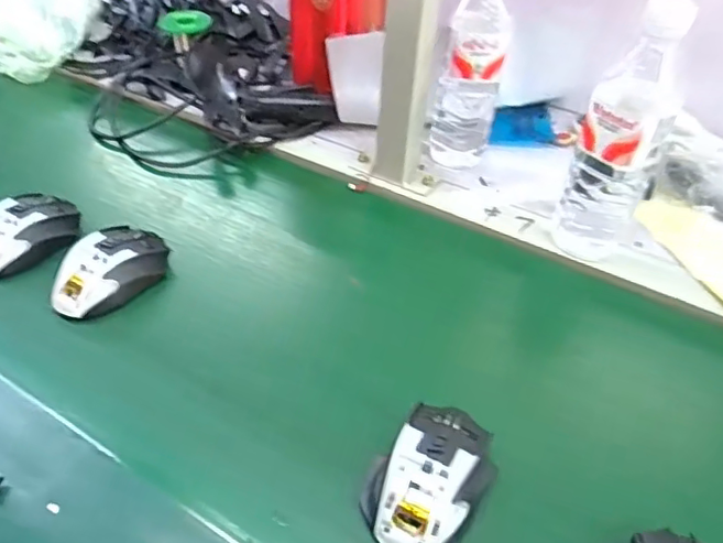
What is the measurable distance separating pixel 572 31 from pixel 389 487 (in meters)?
0.61

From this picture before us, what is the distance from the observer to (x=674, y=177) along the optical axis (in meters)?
0.70

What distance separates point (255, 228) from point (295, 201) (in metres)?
0.14

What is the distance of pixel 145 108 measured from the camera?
2.739 feet

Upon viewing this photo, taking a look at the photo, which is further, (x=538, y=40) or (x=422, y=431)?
(x=538, y=40)

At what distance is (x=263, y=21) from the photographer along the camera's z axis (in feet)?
3.03

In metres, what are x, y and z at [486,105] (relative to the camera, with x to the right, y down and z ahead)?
(0.130, -0.175, 0.692)

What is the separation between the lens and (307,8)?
0.74m

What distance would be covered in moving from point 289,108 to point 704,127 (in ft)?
1.57

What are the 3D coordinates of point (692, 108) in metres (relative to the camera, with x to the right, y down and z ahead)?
(0.382, -0.188, 0.781)

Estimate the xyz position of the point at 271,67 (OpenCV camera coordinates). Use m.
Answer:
(-0.129, -0.281, 0.882)

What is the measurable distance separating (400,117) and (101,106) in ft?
1.34

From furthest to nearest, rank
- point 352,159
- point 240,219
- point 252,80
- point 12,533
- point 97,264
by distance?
1. point 252,80
2. point 352,159
3. point 240,219
4. point 97,264
5. point 12,533

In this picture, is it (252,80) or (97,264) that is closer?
(97,264)

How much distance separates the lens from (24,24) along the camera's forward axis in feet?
2.90

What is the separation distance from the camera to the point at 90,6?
925mm

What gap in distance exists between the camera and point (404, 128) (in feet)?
2.18

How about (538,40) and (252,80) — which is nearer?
(538,40)

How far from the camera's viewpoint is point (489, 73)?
2.161 feet

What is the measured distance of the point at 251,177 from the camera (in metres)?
0.76

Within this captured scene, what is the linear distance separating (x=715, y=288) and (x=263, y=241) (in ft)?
1.40

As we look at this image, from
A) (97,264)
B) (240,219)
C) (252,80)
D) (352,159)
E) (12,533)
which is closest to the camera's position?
(12,533)

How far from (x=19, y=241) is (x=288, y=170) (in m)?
0.32
